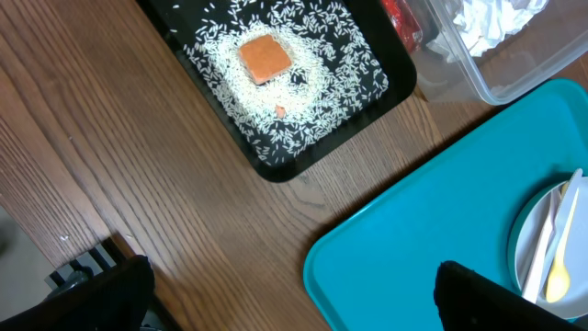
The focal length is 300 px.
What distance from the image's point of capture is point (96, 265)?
0.926 ft

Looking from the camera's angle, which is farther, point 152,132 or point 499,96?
point 152,132

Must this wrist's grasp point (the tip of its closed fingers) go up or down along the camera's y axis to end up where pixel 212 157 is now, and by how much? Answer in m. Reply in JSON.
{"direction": "up", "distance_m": 0.043}

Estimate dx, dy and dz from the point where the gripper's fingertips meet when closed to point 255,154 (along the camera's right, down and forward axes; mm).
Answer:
(-40, -47, 218)

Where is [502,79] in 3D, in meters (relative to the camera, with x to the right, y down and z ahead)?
(0.251, -0.105, 0.358)

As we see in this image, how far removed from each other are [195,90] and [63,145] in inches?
5.32

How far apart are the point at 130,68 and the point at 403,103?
0.288 meters

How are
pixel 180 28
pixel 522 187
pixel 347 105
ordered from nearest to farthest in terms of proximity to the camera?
pixel 180 28, pixel 347 105, pixel 522 187

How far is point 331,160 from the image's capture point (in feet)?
1.087

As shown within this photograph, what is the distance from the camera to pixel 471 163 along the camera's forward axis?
35.9 centimetres

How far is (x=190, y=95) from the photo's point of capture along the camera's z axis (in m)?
0.299

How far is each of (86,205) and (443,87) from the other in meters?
0.374

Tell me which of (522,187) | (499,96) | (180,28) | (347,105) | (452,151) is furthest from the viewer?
(522,187)

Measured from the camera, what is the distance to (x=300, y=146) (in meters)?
0.320

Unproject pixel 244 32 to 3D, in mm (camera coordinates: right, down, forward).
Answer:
(-50, -133, 297)

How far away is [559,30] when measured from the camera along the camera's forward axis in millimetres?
325

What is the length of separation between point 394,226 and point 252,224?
0.542ft

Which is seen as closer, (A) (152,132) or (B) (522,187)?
(A) (152,132)

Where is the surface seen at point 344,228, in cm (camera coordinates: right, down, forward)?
(5.6, 7.0, 33.7)

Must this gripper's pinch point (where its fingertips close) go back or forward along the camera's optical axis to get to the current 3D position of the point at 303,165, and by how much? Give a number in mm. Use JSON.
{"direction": "forward", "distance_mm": 223}

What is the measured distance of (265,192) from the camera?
0.322 meters

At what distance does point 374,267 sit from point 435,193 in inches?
4.48

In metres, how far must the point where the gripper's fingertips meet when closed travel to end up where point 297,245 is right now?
0.246

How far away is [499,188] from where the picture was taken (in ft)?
1.209

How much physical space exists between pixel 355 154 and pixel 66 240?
12.19 inches

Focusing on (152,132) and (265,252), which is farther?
(265,252)

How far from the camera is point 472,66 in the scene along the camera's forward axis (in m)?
0.239
